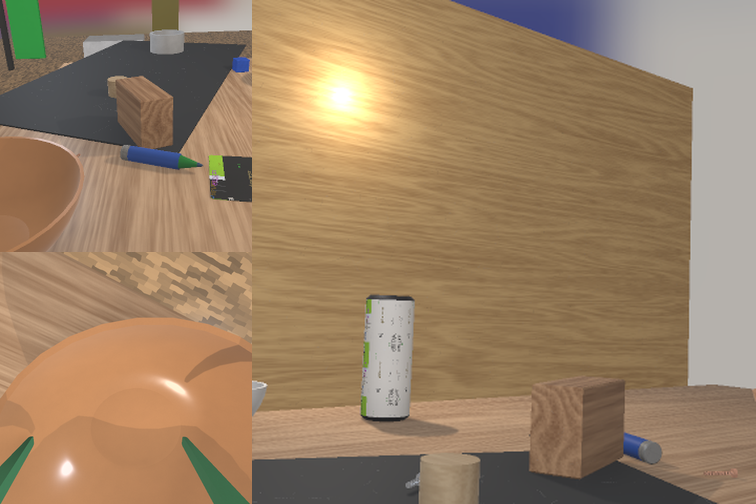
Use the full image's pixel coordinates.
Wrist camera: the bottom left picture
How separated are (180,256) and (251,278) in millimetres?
258

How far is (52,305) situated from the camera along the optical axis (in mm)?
140

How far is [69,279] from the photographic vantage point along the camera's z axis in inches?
5.35

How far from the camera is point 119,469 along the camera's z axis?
175 millimetres

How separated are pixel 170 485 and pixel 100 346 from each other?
133 mm

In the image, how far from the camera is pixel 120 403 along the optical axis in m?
0.16

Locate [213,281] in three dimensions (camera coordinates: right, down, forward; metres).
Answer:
(0.300, -0.333, 0.731)

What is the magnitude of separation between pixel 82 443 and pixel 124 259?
2.283ft

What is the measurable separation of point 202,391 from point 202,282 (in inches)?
27.77

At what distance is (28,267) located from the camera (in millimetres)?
132

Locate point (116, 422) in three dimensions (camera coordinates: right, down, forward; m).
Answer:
(-0.008, 0.035, 0.163)

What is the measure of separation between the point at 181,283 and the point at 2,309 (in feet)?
2.32

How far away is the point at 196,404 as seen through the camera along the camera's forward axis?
0.515 ft

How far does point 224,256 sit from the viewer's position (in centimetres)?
71.2

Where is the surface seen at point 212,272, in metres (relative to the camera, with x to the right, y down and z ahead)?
(0.291, -0.360, 0.723)

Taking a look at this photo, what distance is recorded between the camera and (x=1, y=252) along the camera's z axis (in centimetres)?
12.9

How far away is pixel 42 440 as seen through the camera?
0.460 feet
